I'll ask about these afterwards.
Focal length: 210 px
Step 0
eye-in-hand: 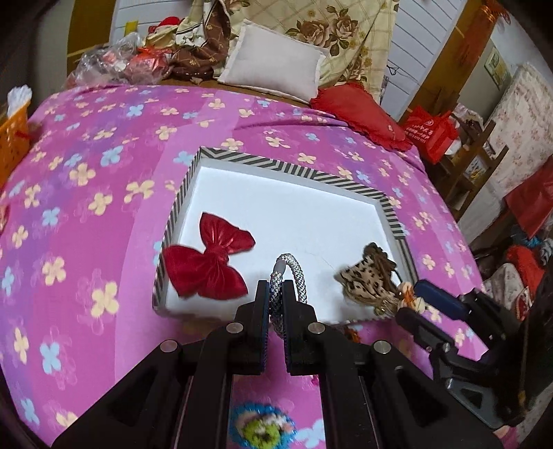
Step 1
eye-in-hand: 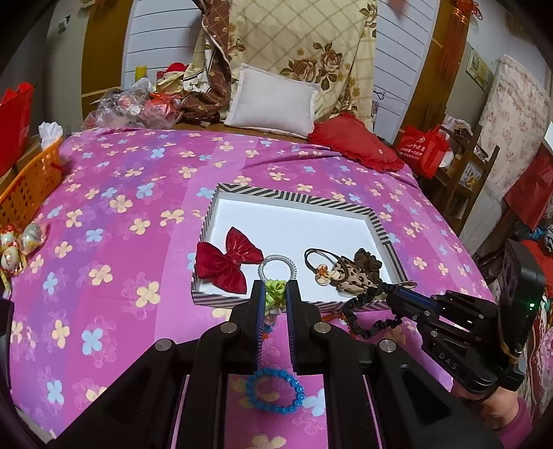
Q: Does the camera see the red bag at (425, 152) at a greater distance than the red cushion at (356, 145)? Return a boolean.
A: True
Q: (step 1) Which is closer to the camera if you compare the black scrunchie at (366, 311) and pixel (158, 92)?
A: black scrunchie at (366, 311)
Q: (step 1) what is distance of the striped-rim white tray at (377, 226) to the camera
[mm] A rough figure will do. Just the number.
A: 399
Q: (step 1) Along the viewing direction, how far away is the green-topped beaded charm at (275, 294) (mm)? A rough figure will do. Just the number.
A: 124
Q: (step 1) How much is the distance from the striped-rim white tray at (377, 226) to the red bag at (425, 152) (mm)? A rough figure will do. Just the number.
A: 969
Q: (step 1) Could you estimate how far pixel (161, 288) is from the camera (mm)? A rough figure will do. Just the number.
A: 242
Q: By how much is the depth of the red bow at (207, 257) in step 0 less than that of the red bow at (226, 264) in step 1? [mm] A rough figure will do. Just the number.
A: 73
